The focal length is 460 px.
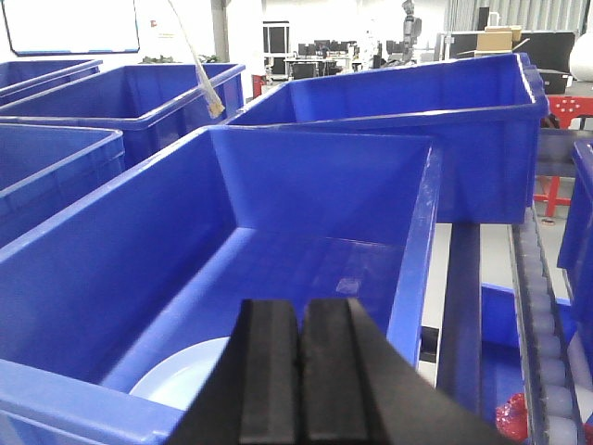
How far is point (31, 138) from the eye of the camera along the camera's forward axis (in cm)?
75.2

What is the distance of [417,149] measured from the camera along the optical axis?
60.5 cm

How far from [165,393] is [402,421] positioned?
1.290ft

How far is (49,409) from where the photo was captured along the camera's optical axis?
0.810 ft

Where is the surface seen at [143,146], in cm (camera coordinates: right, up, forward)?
(-25.0, 9.8, 75.6)

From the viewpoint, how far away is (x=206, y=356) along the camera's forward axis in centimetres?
44.9

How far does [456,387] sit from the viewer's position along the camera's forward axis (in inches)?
16.55

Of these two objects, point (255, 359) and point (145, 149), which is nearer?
point (255, 359)

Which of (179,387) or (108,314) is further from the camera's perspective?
(108,314)

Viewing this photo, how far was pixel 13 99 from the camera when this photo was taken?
40.58 inches

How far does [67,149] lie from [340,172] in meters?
0.438

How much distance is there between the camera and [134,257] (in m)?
0.543

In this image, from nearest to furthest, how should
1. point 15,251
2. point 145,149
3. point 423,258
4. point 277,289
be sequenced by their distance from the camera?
point 423,258 < point 15,251 < point 277,289 < point 145,149

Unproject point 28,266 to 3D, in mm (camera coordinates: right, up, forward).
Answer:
(-233, -52, 404)

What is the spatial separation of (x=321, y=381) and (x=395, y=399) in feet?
0.049

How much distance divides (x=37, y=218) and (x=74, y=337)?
185 millimetres

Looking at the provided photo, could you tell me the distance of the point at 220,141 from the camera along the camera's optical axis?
27.41 inches

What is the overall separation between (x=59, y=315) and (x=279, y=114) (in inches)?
24.25

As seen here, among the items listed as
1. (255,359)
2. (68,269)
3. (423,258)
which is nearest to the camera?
(255,359)

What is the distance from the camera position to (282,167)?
67.9 centimetres

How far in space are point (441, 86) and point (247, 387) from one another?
2.930ft

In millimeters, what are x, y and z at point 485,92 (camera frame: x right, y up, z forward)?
(351, 213, 856)

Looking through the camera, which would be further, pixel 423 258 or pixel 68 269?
pixel 68 269
